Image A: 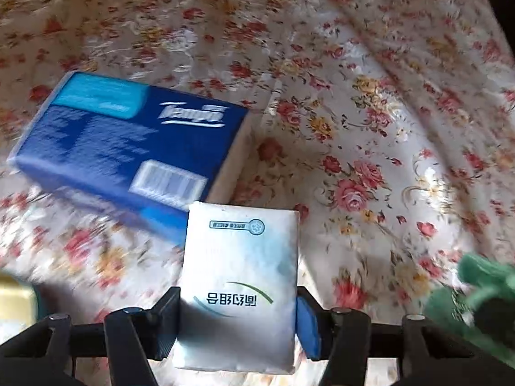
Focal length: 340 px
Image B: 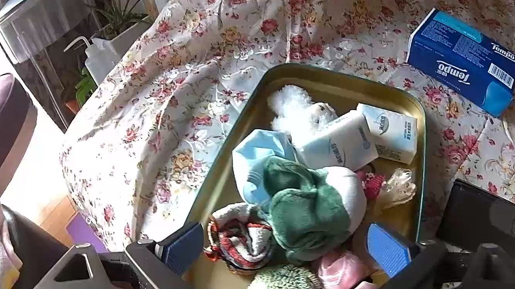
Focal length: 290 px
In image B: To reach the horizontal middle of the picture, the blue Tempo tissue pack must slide left.
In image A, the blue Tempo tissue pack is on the left.
